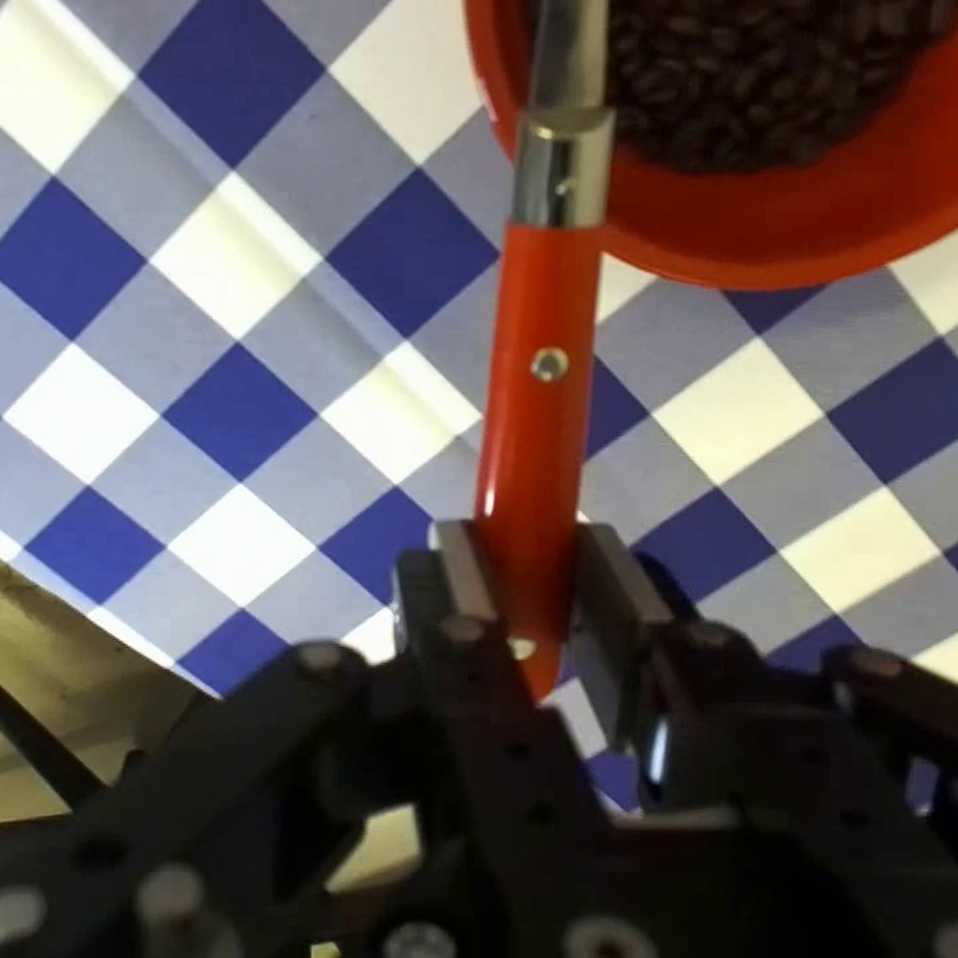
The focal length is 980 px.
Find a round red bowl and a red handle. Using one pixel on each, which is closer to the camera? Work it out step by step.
Round red bowl: pixel (787, 228), depth: about 27.7 cm
Red handle: pixel (550, 257), depth: about 14.2 cm
Compare the depths: 14.2 < 27.7
Closer: red handle
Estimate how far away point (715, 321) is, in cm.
33.3
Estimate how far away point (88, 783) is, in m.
1.45
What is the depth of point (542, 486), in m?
0.15
